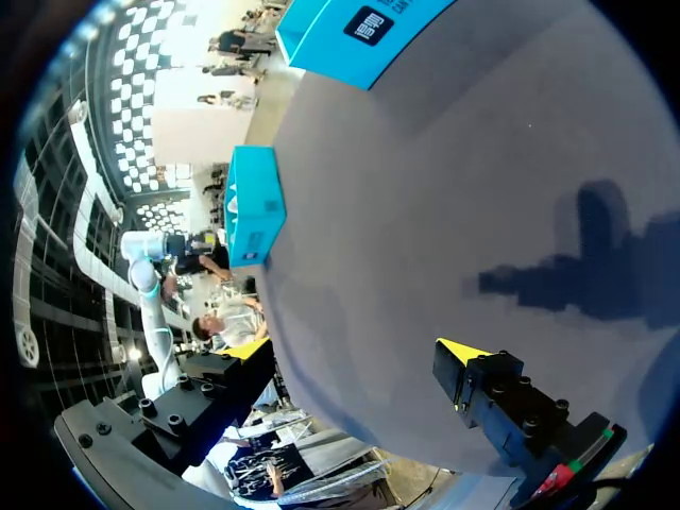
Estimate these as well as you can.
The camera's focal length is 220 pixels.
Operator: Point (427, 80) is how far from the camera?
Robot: Approx. 206 mm
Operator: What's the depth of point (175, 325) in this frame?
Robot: Approx. 5504 mm
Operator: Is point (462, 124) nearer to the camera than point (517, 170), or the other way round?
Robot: Point (517, 170)
